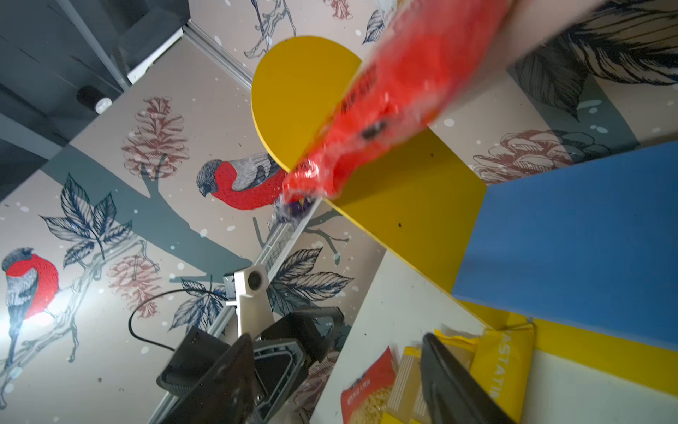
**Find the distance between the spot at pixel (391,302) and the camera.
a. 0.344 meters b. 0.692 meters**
b

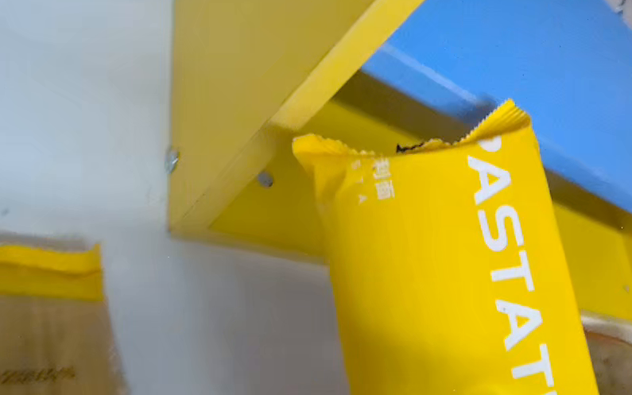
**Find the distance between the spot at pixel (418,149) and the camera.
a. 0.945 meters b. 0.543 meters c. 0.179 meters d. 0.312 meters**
c

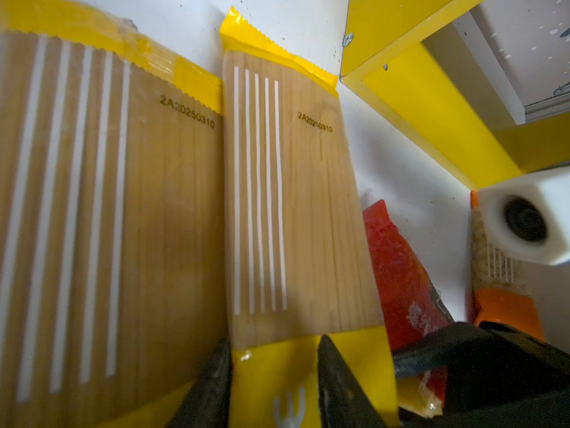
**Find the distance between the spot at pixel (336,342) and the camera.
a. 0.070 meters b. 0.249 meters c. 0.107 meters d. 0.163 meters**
c

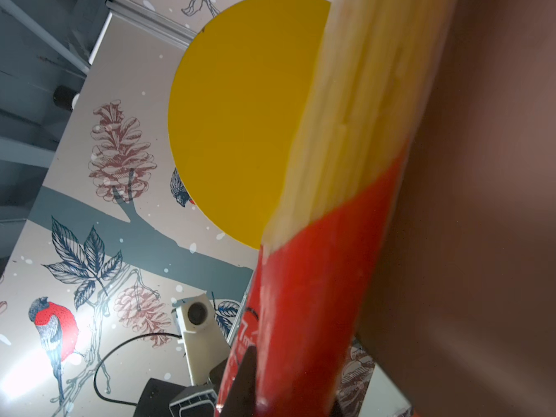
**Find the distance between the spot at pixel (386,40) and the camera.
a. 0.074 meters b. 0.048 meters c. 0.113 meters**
b

